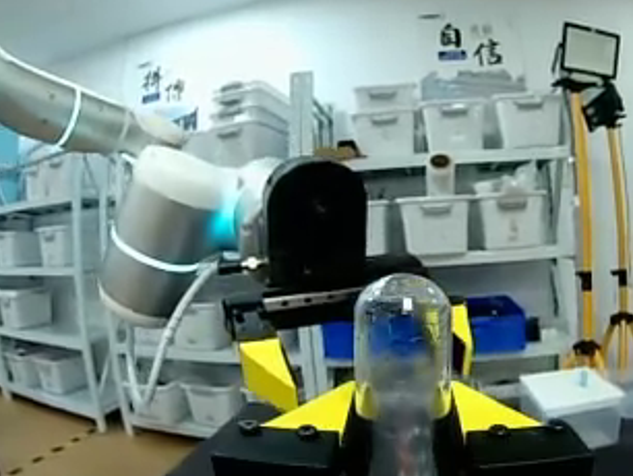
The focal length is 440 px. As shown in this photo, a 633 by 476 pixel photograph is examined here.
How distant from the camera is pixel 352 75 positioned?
2.387m

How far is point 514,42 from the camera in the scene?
2125 millimetres

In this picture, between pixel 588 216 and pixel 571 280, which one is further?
pixel 571 280

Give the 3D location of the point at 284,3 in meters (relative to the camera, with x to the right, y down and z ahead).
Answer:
(-0.265, -1.490, 2.521)

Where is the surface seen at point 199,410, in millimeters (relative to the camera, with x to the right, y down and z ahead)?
(-632, 874, 2078)

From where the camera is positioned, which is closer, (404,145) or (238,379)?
(404,145)

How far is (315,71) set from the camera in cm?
245.2

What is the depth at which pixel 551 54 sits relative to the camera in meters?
2.063

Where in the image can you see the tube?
(404, 365)

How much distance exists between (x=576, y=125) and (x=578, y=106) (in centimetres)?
8.3

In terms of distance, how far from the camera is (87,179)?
2370mm

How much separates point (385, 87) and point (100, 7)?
2.103 meters

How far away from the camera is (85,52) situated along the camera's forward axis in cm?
301.9

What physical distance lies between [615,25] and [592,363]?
1.999 meters

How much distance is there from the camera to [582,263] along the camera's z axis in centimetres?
148.0

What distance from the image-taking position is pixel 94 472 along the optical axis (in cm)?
171.2

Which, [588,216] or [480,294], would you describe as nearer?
[588,216]

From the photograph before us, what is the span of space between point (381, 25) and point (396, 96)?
75.3 cm
